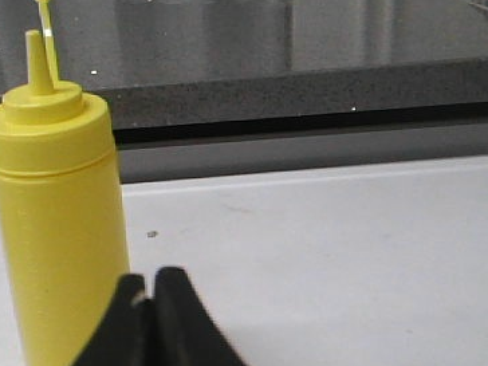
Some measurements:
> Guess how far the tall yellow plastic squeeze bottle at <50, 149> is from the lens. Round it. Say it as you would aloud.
twenty-nine centimetres
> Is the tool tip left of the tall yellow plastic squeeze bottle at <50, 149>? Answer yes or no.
no
